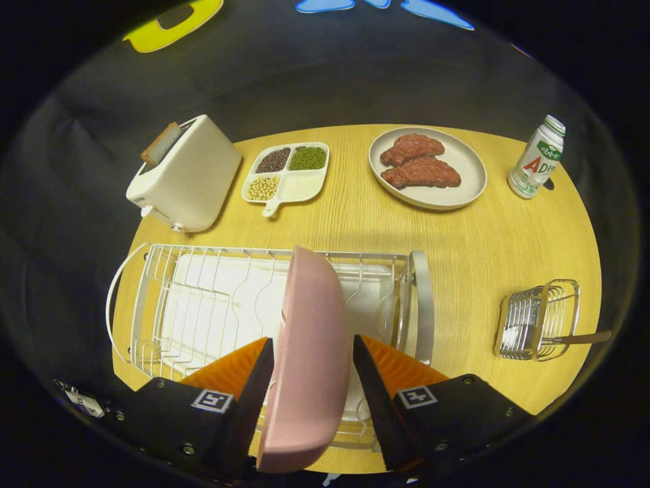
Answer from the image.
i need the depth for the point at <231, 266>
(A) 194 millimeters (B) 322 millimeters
B
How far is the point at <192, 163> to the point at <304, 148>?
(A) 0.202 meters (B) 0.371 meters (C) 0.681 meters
A
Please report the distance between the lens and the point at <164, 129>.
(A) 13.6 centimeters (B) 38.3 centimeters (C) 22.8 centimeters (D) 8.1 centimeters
B
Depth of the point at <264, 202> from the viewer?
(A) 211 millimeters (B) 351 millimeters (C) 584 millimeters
B
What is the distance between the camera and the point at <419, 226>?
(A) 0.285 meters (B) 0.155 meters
A
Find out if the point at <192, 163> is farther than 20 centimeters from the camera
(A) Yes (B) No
A
